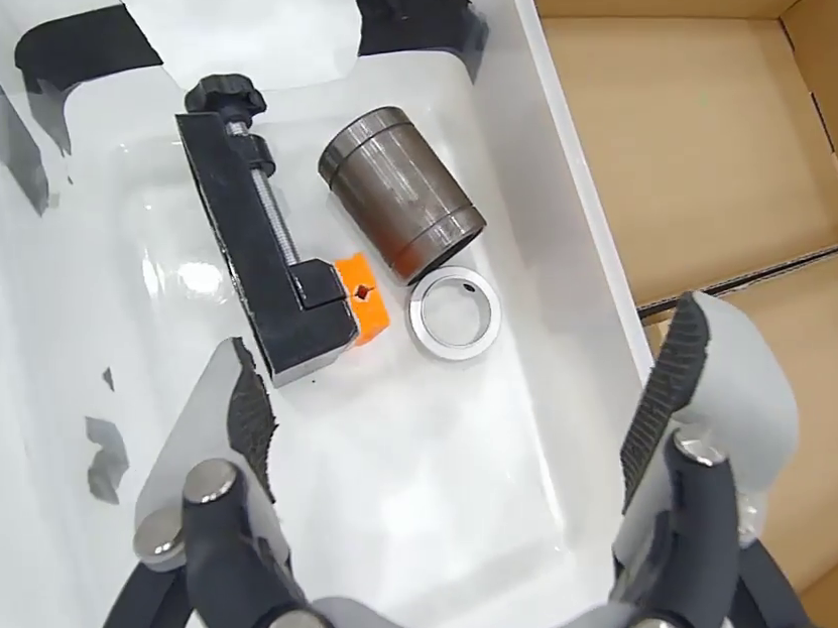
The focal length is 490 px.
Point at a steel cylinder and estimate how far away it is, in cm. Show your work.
Location: (391, 183)
Edges: (348, 125), (448, 257)
Size in pixels = √((448 - 348)² + (257 - 125)²) = 166 px
True size ≈ 7.4 cm
Distance = focal length · true size / size in pixels = 490 · 7.4 / 166 = 21.8 cm
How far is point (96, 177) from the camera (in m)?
0.218
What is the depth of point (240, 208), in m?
0.186
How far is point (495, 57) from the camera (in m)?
0.224
